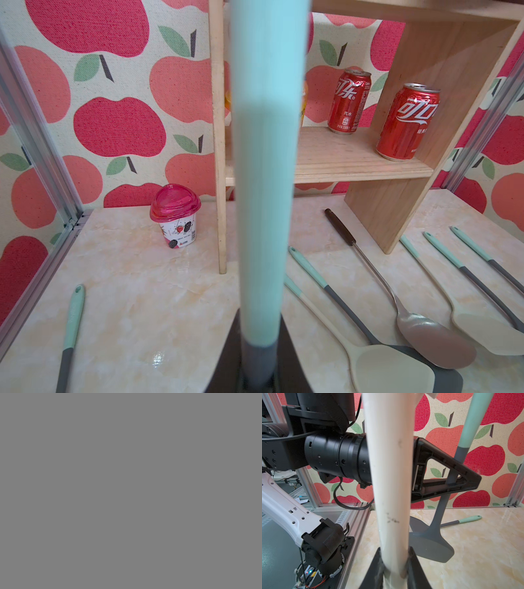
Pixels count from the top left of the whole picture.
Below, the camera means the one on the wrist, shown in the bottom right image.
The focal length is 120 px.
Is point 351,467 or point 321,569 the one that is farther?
point 321,569

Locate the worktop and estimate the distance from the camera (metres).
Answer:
(486, 557), 0.349 metres

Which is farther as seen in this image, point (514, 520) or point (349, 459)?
point (514, 520)

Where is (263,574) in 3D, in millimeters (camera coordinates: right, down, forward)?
(-390, 234, 355)

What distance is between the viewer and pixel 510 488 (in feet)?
1.836

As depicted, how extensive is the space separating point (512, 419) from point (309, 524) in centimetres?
74.9

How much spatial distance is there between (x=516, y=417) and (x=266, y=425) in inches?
27.87

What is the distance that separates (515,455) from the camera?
0.488 metres

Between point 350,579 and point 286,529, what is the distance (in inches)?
8.04

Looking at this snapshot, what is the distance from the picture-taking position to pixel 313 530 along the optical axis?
0.913 feet

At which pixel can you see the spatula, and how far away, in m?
(461, 453), 0.104 m

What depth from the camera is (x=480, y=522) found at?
1.526 ft

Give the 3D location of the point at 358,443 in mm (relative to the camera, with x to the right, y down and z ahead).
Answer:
(-33, -42, 108)

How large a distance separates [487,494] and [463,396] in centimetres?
44.3

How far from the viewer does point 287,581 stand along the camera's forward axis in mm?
335

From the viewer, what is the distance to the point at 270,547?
43.5 centimetres

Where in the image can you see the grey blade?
(429,545)

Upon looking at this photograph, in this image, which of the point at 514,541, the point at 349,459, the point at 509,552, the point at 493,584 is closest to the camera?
the point at 349,459

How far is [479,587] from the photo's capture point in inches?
11.45

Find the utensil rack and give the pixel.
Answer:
(389, 478)

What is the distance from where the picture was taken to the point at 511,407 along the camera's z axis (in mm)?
410
